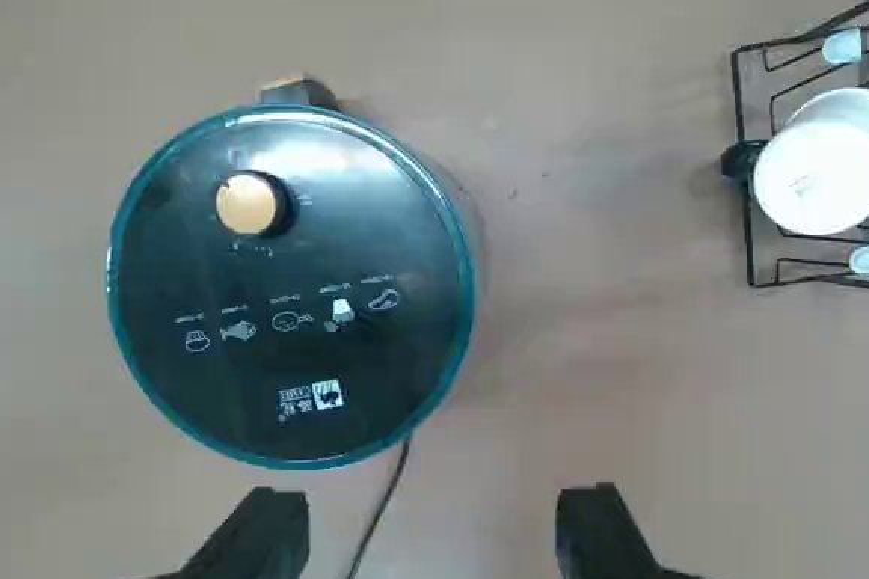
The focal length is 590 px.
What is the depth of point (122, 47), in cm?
55.7
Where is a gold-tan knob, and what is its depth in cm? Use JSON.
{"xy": [249, 205], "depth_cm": 30.1}
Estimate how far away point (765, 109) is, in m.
0.55
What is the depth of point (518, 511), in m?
0.63
